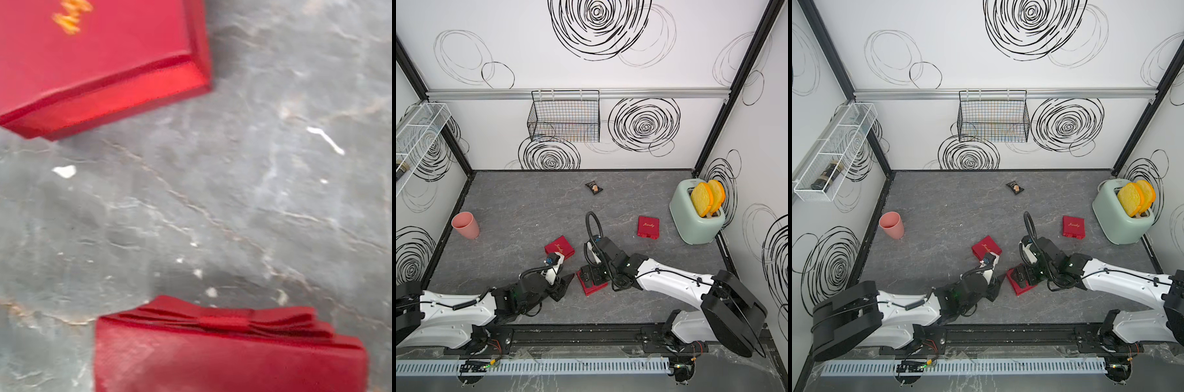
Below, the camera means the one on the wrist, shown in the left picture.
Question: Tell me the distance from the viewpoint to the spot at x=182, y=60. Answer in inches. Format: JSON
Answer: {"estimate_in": 5.4}

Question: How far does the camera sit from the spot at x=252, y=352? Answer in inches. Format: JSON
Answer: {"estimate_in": 4.2}

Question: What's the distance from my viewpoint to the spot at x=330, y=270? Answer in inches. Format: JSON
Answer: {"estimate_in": 5.5}

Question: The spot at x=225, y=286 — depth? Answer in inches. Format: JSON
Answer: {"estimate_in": 5.9}

